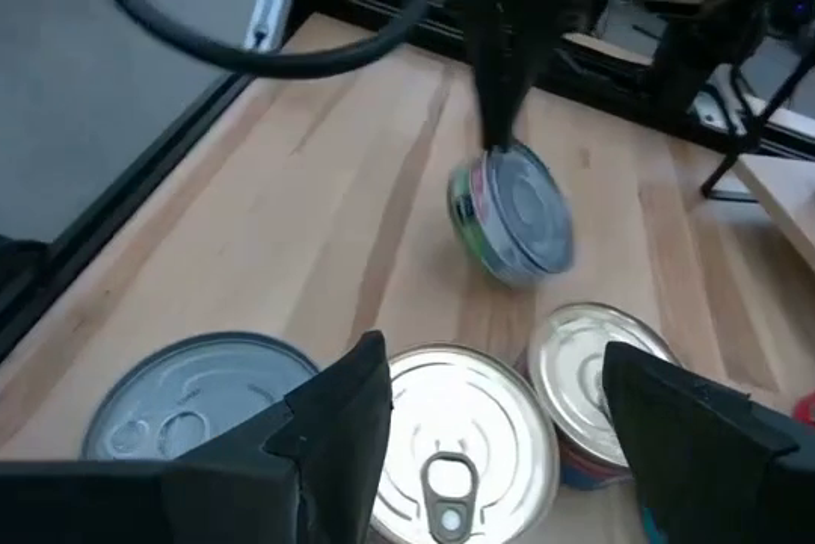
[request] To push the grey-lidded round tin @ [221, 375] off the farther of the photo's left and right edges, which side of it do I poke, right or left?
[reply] left
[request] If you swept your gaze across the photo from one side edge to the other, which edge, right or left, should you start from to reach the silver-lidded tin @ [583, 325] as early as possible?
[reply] right
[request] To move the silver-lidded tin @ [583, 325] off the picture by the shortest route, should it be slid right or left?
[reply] right
